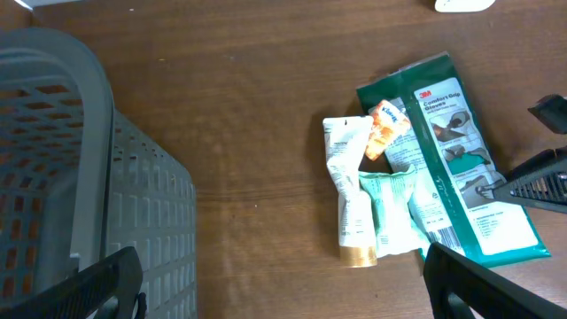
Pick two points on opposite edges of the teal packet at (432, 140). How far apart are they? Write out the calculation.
True size ≈ 30.5 cm
Edge pixels: (398, 72), (496, 265)
Apparent size = √((496 - 398)² + (265 - 72)²) = 216 px
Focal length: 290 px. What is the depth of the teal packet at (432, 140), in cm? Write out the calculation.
Depth = focal length × true size / apparent size = 290 × 30.5 / 216 = 40.9 cm
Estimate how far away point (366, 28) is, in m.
0.48
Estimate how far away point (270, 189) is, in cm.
44.1
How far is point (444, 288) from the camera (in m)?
0.08
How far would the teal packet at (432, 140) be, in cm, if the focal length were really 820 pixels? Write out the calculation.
Depth = focal length × true size / apparent size = 820 × 30.5 / 216 = 115.8 cm
